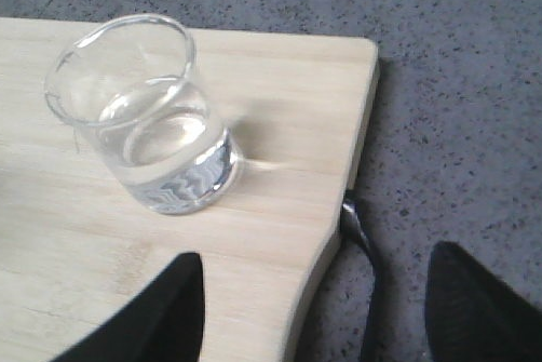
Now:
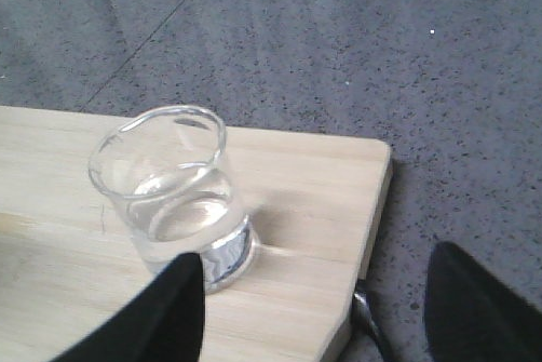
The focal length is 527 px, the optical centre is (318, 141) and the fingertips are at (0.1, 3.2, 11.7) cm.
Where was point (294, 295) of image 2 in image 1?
[280, 209]
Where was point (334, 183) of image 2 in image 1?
[318, 89]
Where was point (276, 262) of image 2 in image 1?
[261, 176]
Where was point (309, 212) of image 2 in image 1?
[292, 121]
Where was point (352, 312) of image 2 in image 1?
[341, 223]
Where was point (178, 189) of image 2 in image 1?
[149, 111]
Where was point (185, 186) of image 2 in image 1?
[155, 107]
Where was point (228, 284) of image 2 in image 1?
[212, 202]
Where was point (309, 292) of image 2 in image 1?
[296, 205]
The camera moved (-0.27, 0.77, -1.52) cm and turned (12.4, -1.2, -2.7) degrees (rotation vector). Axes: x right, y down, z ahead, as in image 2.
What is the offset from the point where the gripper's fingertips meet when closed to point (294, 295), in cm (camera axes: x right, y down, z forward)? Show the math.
Match in image 1: (280, 209)
Lens distortion: small
Without the rotation = (280, 209) rotated by (-12.4, 1.2, 2.7) degrees = (283, 328)
Parallax in y = 328 - 295 = 33 px
Pixels from centre = 328 - 141 = 187 px
Depth = (focal length * move down - pixels from centre * move ahead) / parallax = (527 * 0.77 - 187 * (-1.52)) / 33 = (405.79 - (-284.24)) / 33 = 690.03 / 33 = 20.9 cm
Right of the camera = (x - centre x) * depth / focal length = (294 - 318) * 20.9 / 527 = -1.0 cm
Down from the camera = (y - centre y) * depth / focal length = (295 - 141) * 20.9 / 527 = 6.1 cm
From the fingertips = (right, down, depth) - fingertips = (-1.0, 6.1, 20.9) - (0.1, 3.2, 11.7) = (-1.1, 2.9, 9.2) cm
Is that point where the fingertips would close? no
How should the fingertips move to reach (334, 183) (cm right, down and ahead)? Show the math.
Match in image 1: (318, 89)
Lens distortion: small
Without the rotation = (318, 89) rotated by (-12.4, 1.2, 2.7) degrees = (329, 204)
Parallax in y = 204 - 183 = 21 px
Pixels from centre = 204 - 141 = 63 px
Depth = (focal length * move down - pixels from centre * move ahead) / parallax = (527 * 0.77 - 63 * (-1.52)) / 21 = (405.79 - (-95.76)) / 21 = 501.55 / 21 = 23.9 cm
Right of the camera = (x - centre x) * depth / focal length = (334 - 318) * 23.9 / 527 = 0.7 cm
Down from the camera = (y - centre y) * depth / focal length = (183 - 141) * 23.9 / 527 = 1.9 cm
From the fingertips = (right, down, depth) - fingertips = (0.7, 1.9, 23.9) - (0.1, 3.2, 11.7) = (0.6, -1.3, 12.2) cm
Is that point where the fingertips would close? no
